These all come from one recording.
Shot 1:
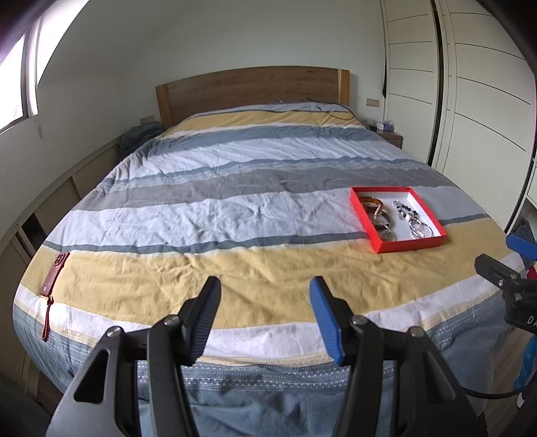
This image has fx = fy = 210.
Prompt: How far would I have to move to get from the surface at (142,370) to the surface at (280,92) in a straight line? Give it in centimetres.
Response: 203.0cm.

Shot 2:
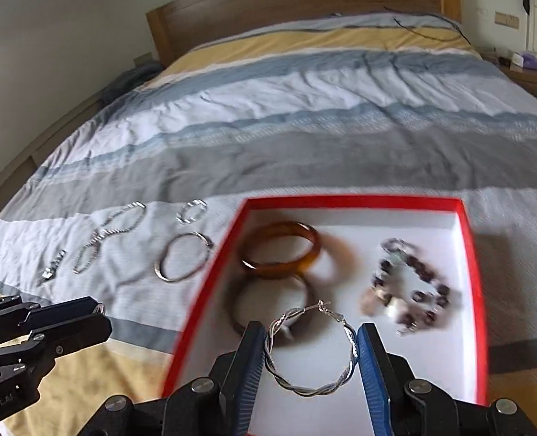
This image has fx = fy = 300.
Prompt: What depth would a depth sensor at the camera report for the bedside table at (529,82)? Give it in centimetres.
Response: 92.9cm.

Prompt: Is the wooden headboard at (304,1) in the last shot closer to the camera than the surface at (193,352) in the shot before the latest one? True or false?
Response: False.

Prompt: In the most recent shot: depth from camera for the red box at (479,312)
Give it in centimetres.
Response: 14.4cm.

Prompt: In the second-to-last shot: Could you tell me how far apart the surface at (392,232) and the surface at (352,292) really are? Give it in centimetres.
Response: 21.1cm.

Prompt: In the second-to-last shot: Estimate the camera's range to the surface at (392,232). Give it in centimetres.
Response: 42.0cm.

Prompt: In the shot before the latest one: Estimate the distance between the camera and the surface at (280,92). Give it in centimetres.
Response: 160.3cm.

